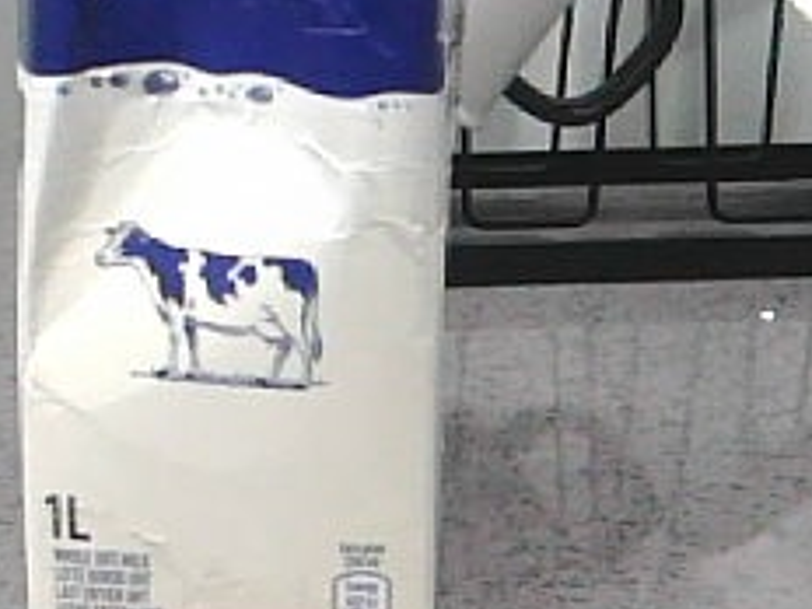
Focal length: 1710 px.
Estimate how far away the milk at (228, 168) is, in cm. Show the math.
Actual size ≈ 7.1 cm
Edge pixels: (22, 168), (449, 168)
Apparent size = 449 − 22 = 427 px
Distance = focal length × actual size / apparent size = 1710 × 7.1 / 427 = 28.4 cm
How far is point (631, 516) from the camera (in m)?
0.39
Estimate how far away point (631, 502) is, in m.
0.39
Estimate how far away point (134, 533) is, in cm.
30.3
